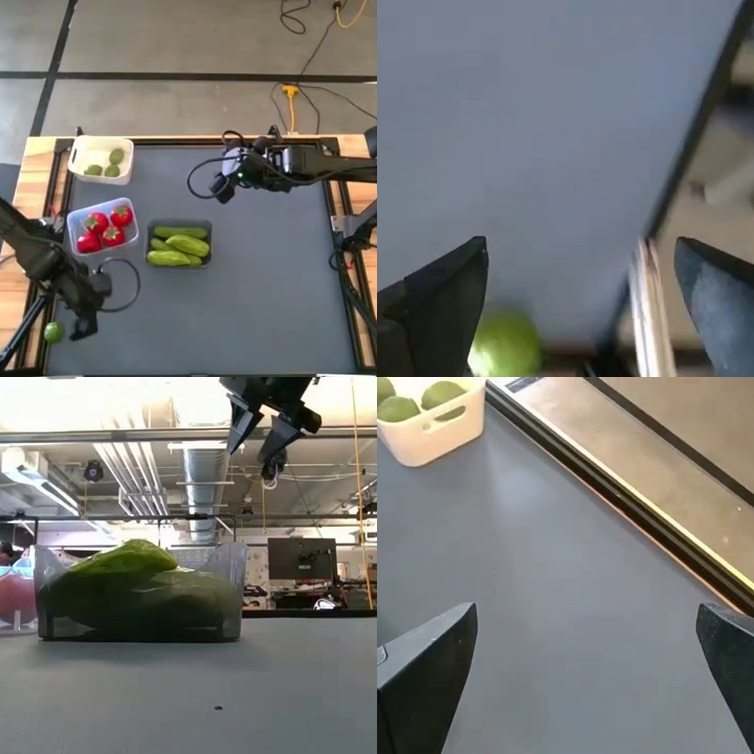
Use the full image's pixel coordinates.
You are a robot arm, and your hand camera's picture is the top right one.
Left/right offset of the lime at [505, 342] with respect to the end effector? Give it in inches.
Left by 2 inches.
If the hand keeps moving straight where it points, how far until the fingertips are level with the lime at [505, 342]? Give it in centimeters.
10 centimeters.
